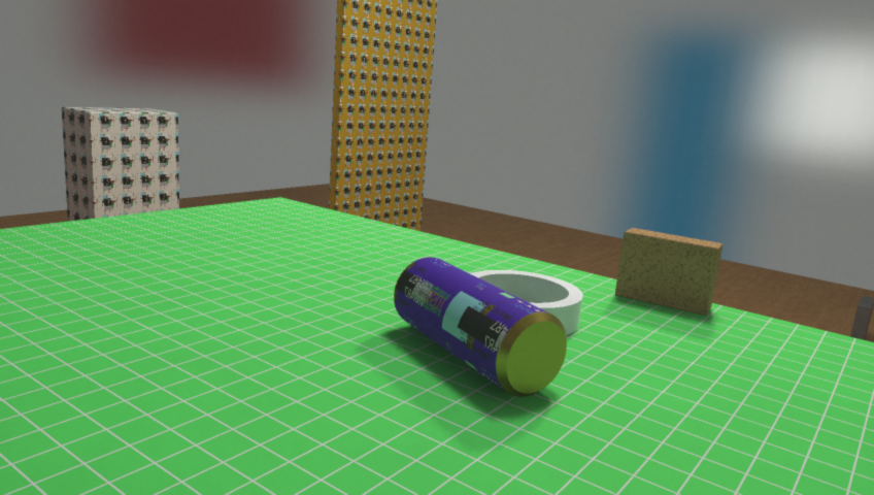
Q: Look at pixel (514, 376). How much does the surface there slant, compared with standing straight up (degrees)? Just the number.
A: 0
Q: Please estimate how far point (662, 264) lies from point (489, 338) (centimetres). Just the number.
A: 26.6
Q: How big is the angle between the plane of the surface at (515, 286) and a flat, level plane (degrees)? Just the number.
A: 90
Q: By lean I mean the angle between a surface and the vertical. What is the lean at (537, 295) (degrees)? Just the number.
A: 0
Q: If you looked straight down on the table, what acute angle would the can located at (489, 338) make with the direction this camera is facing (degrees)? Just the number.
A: 33
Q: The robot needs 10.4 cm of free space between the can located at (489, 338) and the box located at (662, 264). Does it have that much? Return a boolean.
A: true
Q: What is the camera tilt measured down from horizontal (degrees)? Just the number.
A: 14
